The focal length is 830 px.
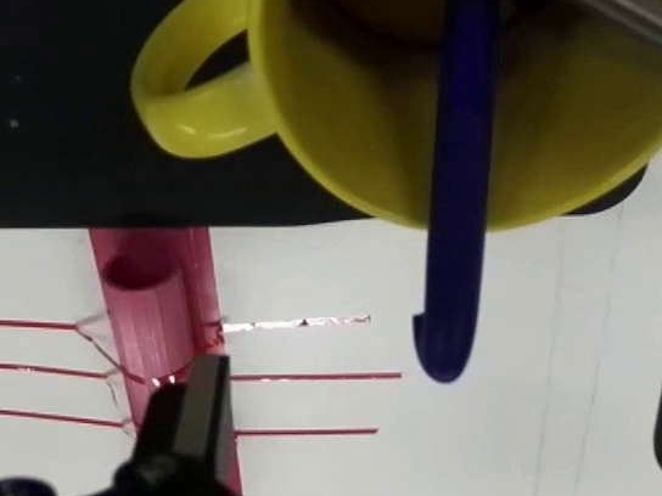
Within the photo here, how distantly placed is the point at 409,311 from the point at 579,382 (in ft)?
0.24

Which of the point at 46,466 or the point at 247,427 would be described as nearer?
the point at 247,427

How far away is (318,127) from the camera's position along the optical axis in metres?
0.17

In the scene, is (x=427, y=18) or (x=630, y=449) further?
(x=630, y=449)

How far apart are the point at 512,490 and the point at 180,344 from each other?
167 millimetres

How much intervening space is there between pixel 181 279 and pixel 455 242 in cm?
15.7

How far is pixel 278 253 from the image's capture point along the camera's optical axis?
299mm

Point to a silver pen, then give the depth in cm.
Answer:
[650, 13], 14.5 cm

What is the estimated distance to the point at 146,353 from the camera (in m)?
0.29

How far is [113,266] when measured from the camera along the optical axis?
289 millimetres

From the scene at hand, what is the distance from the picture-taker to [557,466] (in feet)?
1.17

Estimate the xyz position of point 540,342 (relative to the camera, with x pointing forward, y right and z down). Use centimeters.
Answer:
(31.6, 7.8, 3.6)

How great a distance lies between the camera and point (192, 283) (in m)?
0.30

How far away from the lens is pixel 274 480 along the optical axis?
37.3cm

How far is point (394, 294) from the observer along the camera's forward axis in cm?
30.6

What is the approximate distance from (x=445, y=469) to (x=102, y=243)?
0.584ft

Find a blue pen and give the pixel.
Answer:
(463, 204)

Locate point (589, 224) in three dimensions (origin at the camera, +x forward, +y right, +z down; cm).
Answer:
(28.4, 8.6, -0.8)

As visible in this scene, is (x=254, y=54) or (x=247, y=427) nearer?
(x=254, y=54)
